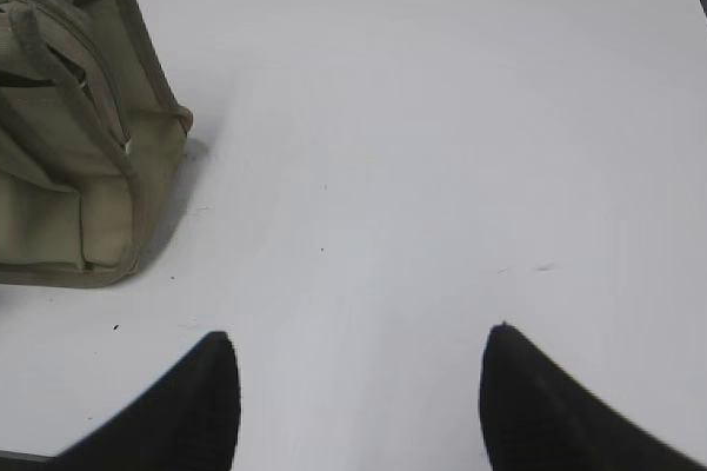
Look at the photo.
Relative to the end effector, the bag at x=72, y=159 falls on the left.
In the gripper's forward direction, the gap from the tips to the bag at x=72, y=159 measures 8.8 in.
